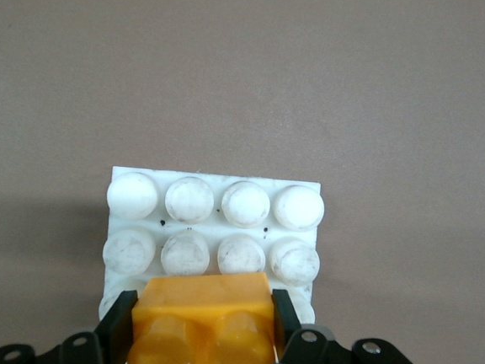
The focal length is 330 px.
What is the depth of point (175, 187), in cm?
18.0
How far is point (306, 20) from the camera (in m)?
0.20
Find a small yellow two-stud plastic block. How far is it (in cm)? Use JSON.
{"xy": [205, 323], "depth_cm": 13.8}
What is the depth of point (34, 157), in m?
0.19
